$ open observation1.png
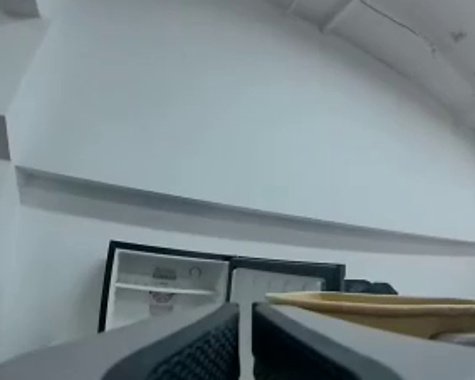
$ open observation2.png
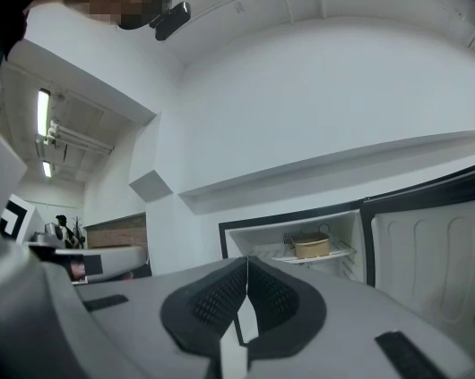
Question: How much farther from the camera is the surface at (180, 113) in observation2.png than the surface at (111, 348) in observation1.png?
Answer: 1022 millimetres

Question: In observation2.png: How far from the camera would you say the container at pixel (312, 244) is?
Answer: 323 millimetres

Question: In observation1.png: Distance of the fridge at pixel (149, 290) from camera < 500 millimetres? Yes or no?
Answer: No

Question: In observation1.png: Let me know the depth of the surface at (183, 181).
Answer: 1143 millimetres

